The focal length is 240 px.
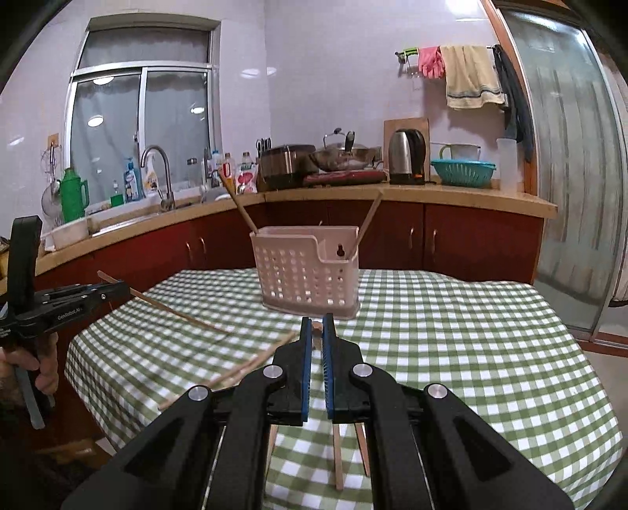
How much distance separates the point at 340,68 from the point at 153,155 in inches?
49.76

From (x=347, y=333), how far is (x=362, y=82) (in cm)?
139.8

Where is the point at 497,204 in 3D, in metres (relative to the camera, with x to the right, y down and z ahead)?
(0.474, -0.158, 0.484)

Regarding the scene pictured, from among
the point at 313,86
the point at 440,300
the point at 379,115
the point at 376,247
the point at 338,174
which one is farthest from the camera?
the point at 313,86

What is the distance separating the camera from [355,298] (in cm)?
39.8

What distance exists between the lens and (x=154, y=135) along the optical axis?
1.156 meters

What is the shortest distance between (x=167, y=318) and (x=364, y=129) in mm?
1325

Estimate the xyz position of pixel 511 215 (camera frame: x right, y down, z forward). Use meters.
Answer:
(0.522, -0.130, 0.476)

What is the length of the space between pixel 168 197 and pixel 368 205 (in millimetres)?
1040

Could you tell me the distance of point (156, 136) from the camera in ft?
3.842

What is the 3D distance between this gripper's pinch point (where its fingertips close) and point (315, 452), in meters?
0.151

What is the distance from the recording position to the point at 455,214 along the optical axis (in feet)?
1.926

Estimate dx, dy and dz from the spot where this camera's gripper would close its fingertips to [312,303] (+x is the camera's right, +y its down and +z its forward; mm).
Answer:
(-6, 29, 277)

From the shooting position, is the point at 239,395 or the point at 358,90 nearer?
the point at 239,395

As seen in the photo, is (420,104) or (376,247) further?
(420,104)

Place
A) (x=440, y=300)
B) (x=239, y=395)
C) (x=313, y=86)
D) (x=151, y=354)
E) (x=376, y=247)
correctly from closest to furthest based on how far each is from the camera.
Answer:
(x=239, y=395), (x=151, y=354), (x=440, y=300), (x=376, y=247), (x=313, y=86)

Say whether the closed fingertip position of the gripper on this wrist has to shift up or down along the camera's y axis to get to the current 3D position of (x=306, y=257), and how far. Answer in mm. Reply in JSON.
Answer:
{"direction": "up", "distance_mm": 48}

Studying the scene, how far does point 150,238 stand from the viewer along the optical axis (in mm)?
702

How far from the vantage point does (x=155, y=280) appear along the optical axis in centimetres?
73.4

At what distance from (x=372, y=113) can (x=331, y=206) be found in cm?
74.9

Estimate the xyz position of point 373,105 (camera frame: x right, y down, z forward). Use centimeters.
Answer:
(32.8, -89.8, 111.9)

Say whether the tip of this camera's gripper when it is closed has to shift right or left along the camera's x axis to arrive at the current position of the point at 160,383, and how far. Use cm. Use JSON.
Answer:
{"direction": "left", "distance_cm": 22.2}

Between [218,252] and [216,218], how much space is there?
0.141 meters

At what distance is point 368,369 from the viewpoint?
7.8 centimetres

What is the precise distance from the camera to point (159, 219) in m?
0.711

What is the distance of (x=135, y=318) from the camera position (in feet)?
1.410

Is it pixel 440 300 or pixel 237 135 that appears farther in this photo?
pixel 237 135
